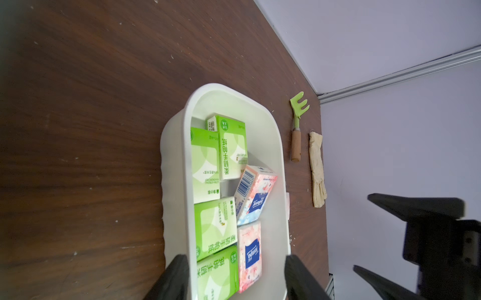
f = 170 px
Among the blue label at pixel 252,249 and the green packet at pixel 214,214, the end effector's fingertips are closer to the green packet.
Taken left-right from the claw, the box at pixel 231,128 is located 1.2 cm left.
In gripper coordinates, the vertical delta from the gripper's pointing axis to the box at pixel 231,128 is 2.4 cm up.
